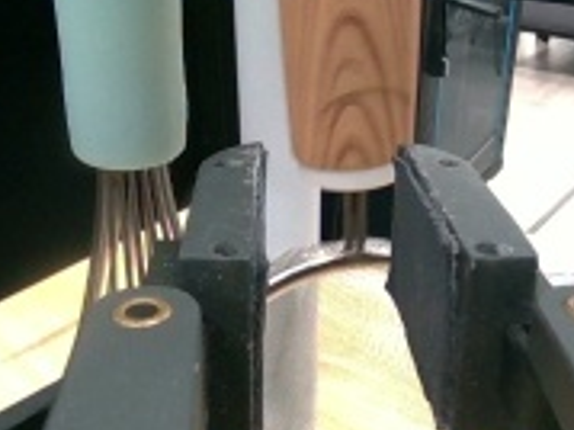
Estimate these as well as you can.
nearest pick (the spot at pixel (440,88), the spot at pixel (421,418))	spot at pixel (421,418)
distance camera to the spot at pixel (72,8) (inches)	4
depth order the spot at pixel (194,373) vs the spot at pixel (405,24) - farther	spot at pixel (405,24)
